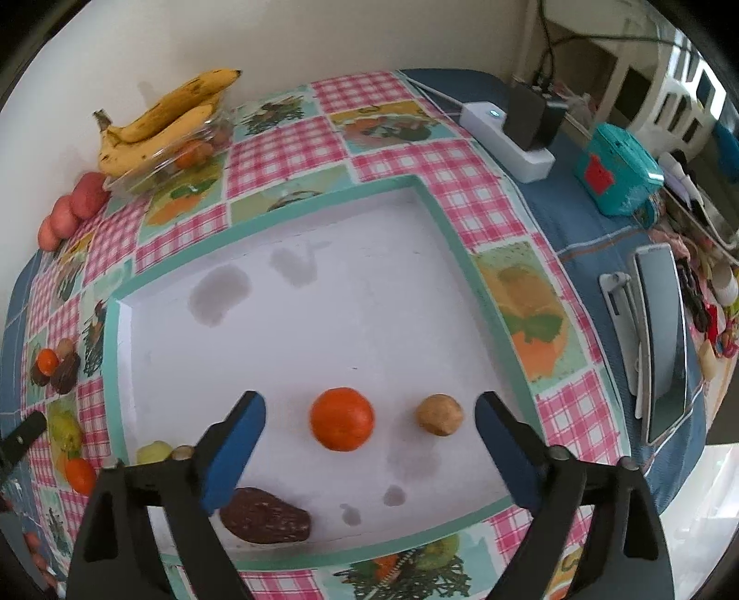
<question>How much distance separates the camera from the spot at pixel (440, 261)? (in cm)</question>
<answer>19.7cm</answer>
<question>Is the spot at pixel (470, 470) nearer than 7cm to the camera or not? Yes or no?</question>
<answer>no</answer>
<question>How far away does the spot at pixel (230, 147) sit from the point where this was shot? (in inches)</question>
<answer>10.8in</answer>
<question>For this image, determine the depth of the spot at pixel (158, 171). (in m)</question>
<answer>0.232m</answer>
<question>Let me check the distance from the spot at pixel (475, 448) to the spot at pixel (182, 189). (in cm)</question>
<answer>37.2cm</answer>
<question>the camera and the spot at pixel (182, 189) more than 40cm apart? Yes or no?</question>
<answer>no</answer>
